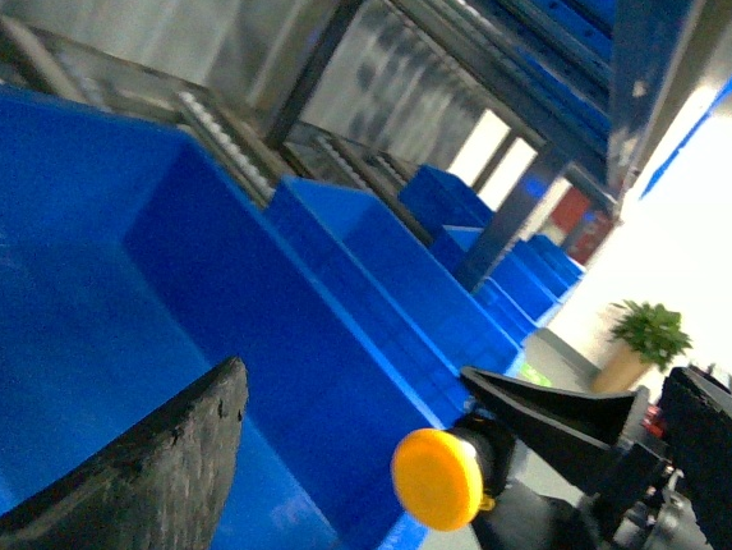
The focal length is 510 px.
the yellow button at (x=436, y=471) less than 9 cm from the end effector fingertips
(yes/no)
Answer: no
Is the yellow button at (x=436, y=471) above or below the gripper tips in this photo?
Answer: below
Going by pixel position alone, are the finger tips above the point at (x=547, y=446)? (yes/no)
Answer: yes
